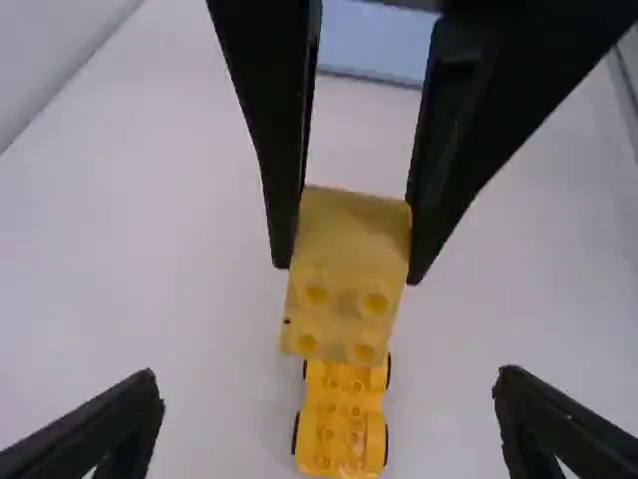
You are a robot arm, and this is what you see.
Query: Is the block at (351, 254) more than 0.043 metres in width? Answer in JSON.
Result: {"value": false}
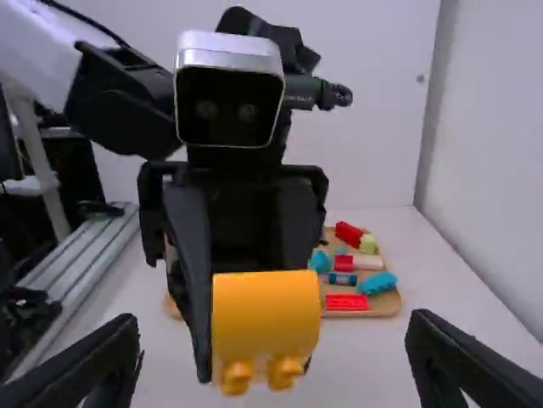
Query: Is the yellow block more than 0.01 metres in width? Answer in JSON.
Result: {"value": true}
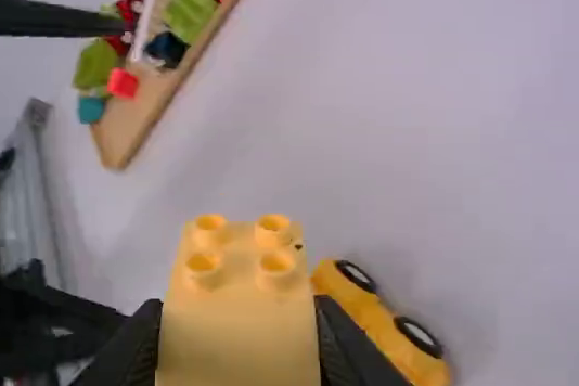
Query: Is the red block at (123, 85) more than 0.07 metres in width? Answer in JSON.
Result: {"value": false}
